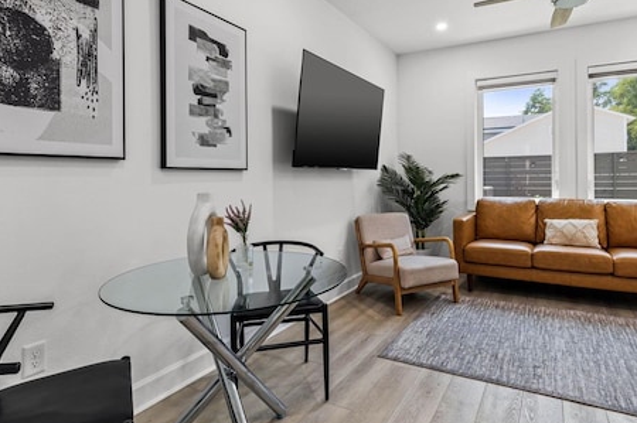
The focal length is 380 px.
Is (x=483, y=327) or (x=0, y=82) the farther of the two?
(x=483, y=327)

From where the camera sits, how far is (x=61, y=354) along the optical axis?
183cm

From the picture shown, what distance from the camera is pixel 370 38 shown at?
14.0 ft

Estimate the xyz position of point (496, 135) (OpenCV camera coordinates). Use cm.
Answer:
(226, -97, 457)

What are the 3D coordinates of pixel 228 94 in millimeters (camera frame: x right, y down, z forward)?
(-572, -772, 2504)

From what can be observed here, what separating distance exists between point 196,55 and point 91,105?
27.0 inches

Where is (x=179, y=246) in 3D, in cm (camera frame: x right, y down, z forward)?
(-77, 19, 229)

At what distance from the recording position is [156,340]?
223 centimetres

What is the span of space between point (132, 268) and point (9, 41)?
1.10 m

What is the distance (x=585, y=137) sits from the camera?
3.92m

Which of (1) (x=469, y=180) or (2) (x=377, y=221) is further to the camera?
(1) (x=469, y=180)

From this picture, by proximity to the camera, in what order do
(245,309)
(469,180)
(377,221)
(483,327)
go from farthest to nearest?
1. (469,180)
2. (377,221)
3. (483,327)
4. (245,309)

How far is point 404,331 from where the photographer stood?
2946 millimetres

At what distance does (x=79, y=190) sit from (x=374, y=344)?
6.65 feet

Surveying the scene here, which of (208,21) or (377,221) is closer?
(208,21)

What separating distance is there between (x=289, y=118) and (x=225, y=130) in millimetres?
756

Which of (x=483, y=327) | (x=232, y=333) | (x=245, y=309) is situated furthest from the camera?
(x=483, y=327)

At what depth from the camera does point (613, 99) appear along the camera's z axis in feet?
12.6

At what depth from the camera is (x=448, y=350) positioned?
8.56 feet

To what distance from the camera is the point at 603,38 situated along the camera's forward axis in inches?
147

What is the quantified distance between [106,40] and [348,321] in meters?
2.51

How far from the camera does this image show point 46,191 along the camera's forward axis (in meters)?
1.74

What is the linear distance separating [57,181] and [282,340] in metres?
1.78
